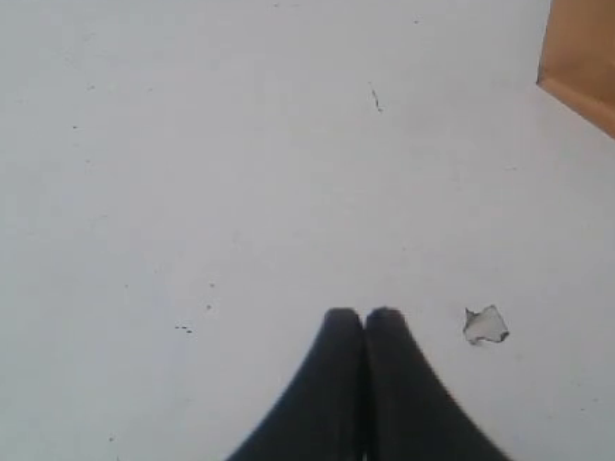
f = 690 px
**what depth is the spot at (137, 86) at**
Around 53 centimetres.

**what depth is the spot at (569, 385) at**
Around 29 centimetres.

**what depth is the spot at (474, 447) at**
Around 8 centimetres.

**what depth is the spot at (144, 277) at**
Around 36 centimetres.

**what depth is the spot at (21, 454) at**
Around 29 centimetres.

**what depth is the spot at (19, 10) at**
Around 66 centimetres.

